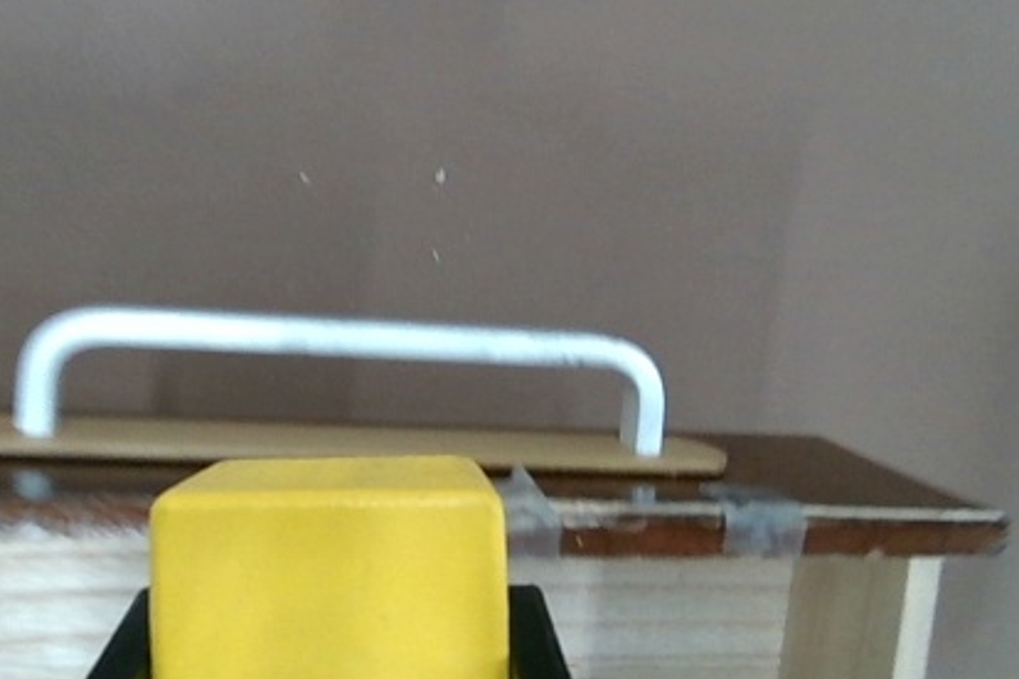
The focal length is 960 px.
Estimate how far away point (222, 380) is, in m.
0.384
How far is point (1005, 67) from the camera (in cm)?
41.7
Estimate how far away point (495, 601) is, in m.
0.130
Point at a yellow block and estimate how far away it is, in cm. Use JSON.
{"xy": [328, 594], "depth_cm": 12.9}
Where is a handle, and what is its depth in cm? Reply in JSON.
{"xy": [141, 328], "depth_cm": 23.0}
